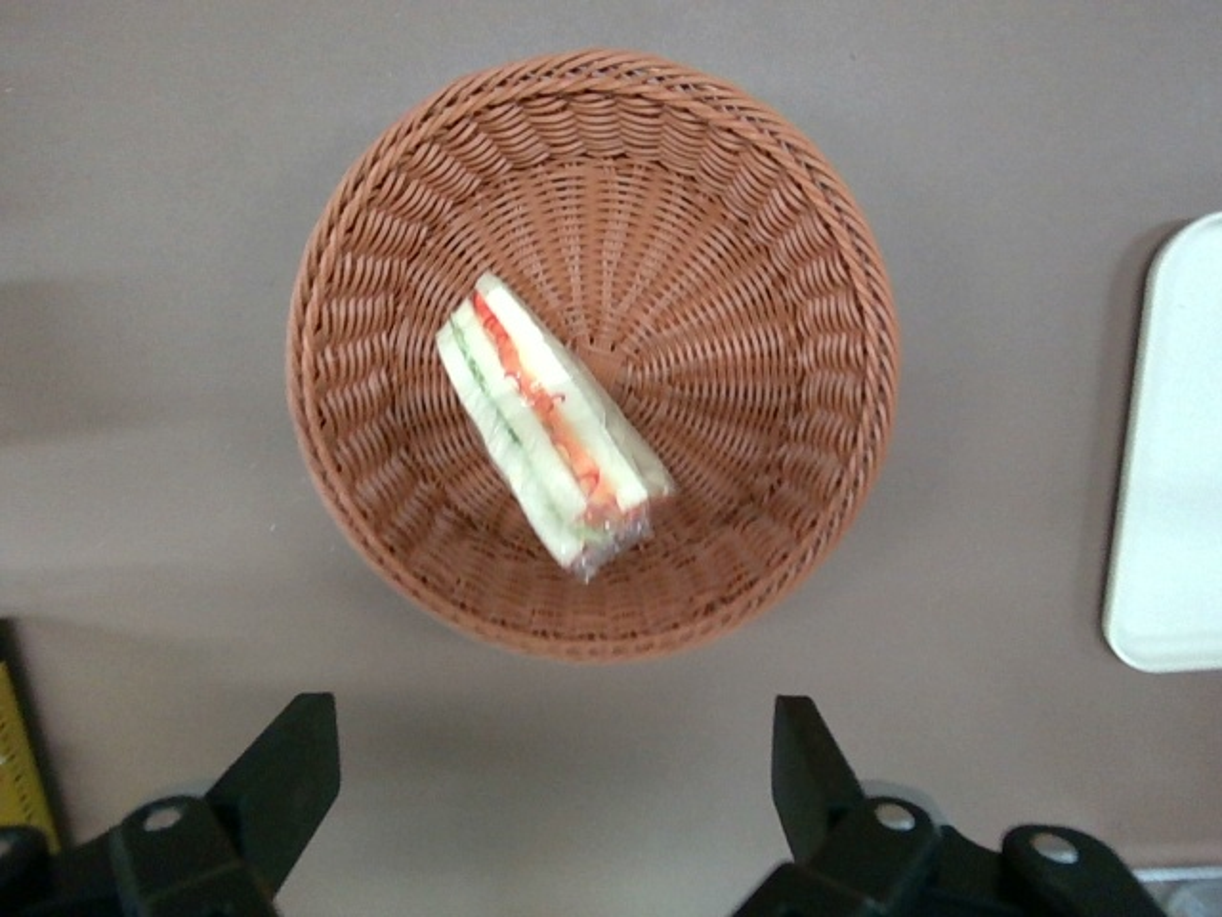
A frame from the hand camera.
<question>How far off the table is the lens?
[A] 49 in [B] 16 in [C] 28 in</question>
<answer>[B] 16 in</answer>
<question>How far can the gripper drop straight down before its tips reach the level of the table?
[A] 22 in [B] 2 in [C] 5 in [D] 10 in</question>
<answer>[D] 10 in</answer>
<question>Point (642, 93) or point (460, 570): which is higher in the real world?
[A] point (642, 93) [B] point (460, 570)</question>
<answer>[A] point (642, 93)</answer>
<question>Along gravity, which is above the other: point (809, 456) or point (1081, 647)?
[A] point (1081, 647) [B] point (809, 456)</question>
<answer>[B] point (809, 456)</answer>
